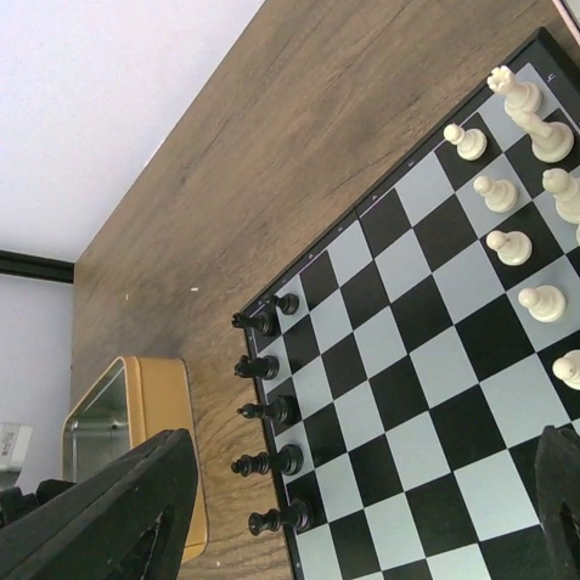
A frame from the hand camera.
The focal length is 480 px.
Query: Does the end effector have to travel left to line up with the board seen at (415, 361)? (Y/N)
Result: N
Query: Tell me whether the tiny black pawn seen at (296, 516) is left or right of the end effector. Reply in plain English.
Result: Measured against the claw, the tiny black pawn seen at (296, 516) lies left.
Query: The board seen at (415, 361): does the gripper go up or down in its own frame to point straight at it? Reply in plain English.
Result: For pointing at the board seen at (415, 361), the required vertical shift in the gripper frame is down.
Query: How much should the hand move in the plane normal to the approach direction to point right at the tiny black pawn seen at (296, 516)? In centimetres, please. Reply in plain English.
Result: The alignment correction needed for the tiny black pawn seen at (296, 516) in the gripper's frame is 4.0 cm to the left and 17.2 cm down.
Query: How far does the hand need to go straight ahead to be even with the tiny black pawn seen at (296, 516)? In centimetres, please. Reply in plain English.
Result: Only counting the approach direction, the tiny black pawn seen at (296, 516) is forward of the fingertip plane by 12.6 cm.
